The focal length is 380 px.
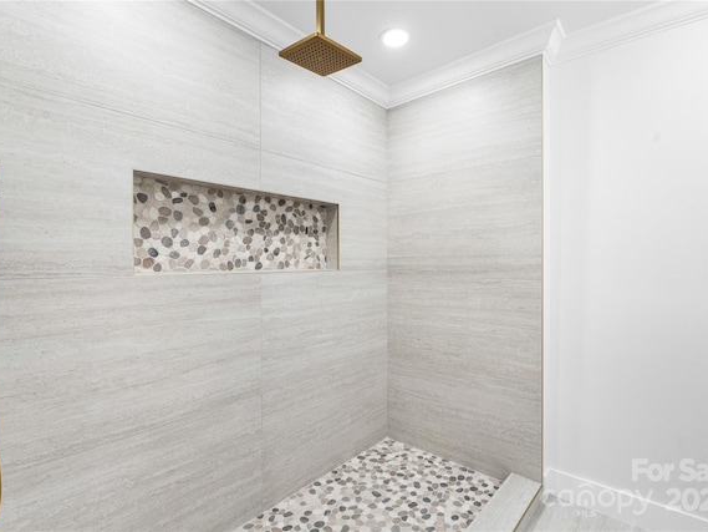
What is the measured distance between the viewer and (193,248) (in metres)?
1.60

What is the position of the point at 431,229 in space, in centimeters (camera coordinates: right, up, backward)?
(46, 22, -225)

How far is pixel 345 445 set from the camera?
217 centimetres

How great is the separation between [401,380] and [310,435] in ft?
2.34

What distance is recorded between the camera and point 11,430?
1.10m

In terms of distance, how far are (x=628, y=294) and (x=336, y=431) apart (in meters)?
1.63

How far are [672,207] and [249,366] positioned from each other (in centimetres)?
200

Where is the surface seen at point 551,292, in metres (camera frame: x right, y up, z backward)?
(1.03, -0.14, -1.95)

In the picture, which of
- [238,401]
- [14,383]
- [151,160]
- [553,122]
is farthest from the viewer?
[553,122]

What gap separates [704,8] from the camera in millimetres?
1551

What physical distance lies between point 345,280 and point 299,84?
41.5 inches

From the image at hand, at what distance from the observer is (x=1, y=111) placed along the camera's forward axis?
1.08 meters

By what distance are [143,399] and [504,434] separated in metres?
1.72

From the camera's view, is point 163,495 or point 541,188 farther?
point 541,188

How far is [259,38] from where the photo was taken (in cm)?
170

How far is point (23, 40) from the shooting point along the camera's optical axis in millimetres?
1110

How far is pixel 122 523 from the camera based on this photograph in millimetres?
1321

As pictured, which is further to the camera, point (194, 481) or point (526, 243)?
point (526, 243)

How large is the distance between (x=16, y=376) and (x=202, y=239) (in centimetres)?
74

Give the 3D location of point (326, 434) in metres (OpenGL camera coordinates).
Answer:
(-0.15, -0.91, -2.05)

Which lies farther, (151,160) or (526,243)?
(526,243)

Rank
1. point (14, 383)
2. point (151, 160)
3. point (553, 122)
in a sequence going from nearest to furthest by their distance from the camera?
point (14, 383) < point (151, 160) < point (553, 122)

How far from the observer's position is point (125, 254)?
131cm
